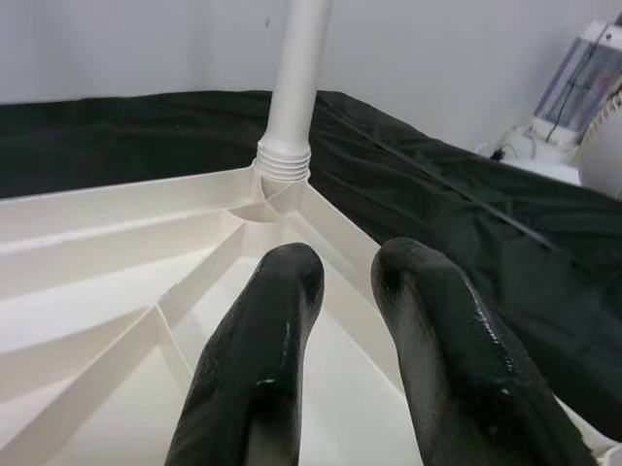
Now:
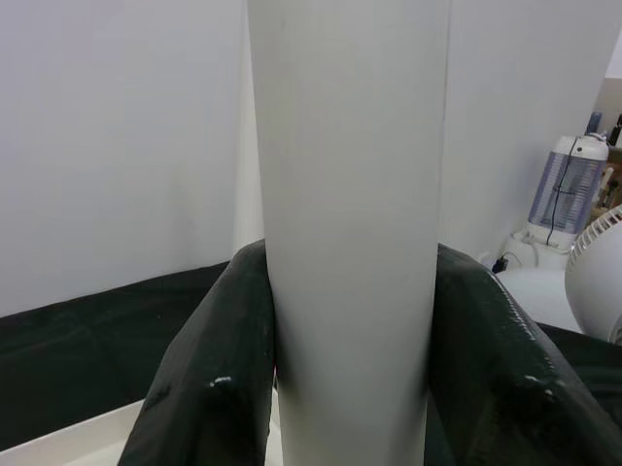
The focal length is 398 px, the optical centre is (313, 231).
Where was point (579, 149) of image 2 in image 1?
[609, 36]
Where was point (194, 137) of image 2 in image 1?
out of view
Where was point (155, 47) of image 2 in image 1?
out of view
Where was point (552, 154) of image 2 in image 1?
[577, 41]
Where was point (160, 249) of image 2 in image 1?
[182, 57]
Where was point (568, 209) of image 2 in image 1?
[577, 104]
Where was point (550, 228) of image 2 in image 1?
[554, 124]
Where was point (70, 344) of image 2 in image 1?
[96, 132]
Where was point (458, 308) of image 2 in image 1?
on the gripper
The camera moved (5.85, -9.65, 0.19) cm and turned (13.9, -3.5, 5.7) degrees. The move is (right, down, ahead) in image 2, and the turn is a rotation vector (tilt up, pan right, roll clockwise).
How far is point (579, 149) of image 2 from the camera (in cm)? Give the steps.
In image 1: (609, 36)
Lens distortion: small
With the camera's turn undone = (609, 36) rotated by (-13.9, 3.5, -5.7) degrees = (603, 112)
Parallax in y = 112 - 149 = -37 px
Pixels from centre = 112 - 231 = -119 px
Depth = (focal length * move down - pixels from centre * move ahead) / parallax = (398 * (-9.65) - (-119) * 0.19) / (-37) = (-3840.7 - (-22.61)) / (-37) = -3818.09 / (-37) = 103.2 cm
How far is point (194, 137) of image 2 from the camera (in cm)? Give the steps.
In image 1: out of view, so can't triangulate
Depth by eye ~ 50.2 cm
